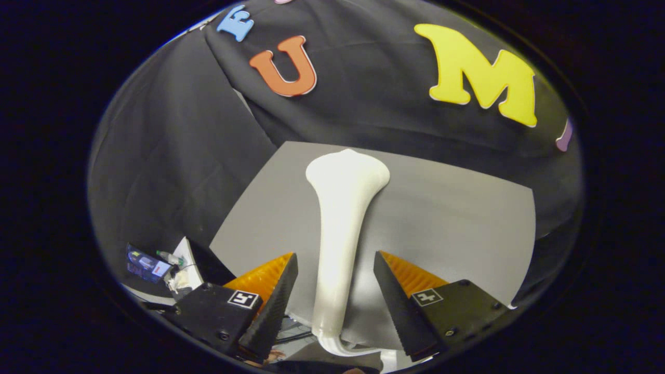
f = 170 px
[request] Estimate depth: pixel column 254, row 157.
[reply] Maybe 32.4 inches.
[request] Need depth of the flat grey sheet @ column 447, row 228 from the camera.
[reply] 5.8 inches.
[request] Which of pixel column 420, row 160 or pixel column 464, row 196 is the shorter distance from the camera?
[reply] It's pixel column 464, row 196.
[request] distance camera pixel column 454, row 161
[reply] Pixel column 454, row 161 sits about 18.7 inches away.
